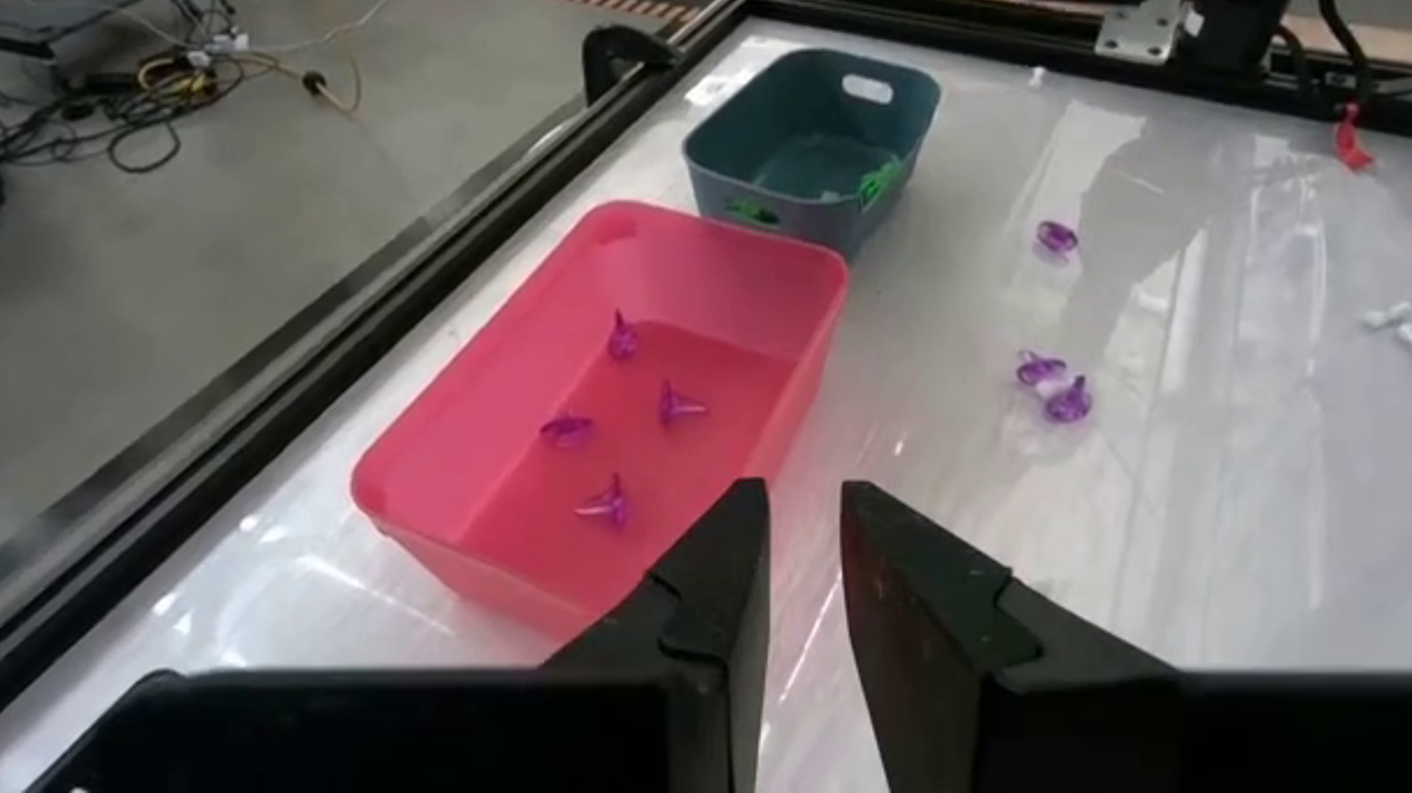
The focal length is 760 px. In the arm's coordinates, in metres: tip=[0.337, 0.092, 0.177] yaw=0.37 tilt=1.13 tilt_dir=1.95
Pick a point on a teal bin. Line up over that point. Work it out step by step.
Teal bin: pixel (801, 154)
Spot straight below the gripper: below the image
Offset right in the image ≈ 0.027 m
Offset up in the image ≈ 0.380 m
Image right, in the arm's axes = (cos(yaw), sin(yaw)) = (cos(0.37), sin(0.37)) = (0.932, 0.362)
Image up, in the arm's axes = (-sin(yaw), cos(yaw)) = (-0.362, 0.932)
Move = offset right × image right + offset up × image up = 0.027 × (0.932, 0.362) + 0.380 × (-0.362, 0.932) = (-0.112, 0.364) m
Target = tip + move = (0.337, 0.092) + (-0.112, 0.364) = (0.225, 0.456) m
Length of the move = √((-0.112)² + 0.364²) = 0.381 m
Already lined up (within 0.02 m)? 0.381 ≥ 0.02, so no
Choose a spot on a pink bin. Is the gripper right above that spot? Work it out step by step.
Pink bin: pixel (726, 294)
Spot straight below the gripper: below the image
Offset right in the image ≈ -0.018 m
Offset up in the image ≈ 0.219 m
Image right, in the arm's axes = (cos(yaw), sin(yaw)) = (cos(0.37), sin(0.37)) = (0.932, 0.362)
Image up, in the arm's axes = (-sin(yaw), cos(yaw)) = (-0.362, 0.932)
Move = offset right × image right + offset up × image up = -0.018 × (0.932, 0.362) + 0.219 × (-0.362, 0.932) = (-0.096, 0.198) m
Target = tip + move = (0.337, 0.092) + (-0.096, 0.198) = (0.241, 0.290) m
Length of the move = √((-0.096)² + 0.198²) = 0.220 m
Lined up (within 0.02 m)? 0.220 ≥ 0.02, so no
